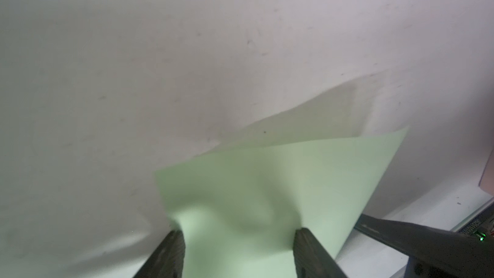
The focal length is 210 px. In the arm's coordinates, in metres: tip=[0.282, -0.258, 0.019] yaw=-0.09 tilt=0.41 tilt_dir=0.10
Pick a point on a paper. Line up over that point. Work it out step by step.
Paper: at (251, 221)
Going straight down, the gripper lands at: (232, 218)
Error right in the picture: about 0.011 m
Error up in the picture: about -0.006 m
Picture right, in the arm's axes = (cos(yaw), sin(yaw)) = (cos(-0.09), sin(-0.09)) = (0.996, -0.090)
Picture up, in the arm's axes = (-sin(yaw), cos(yaw)) = (0.090, 0.996)
Move = error right * picture right + error up * picture up = 0.011 * (0.996, -0.090) + (-0.006) * (0.090, 0.996) = (0.010, -0.007) m
Target = tip + move = (0.282, -0.258) + (0.010, -0.007) = (0.292, -0.265) m
Length of the move = sqrt(0.010^2 + (-0.007)^2) = 0.012 m
Lined up to begin with (within 0.02 m)? 0.012 < 0.02, so yes
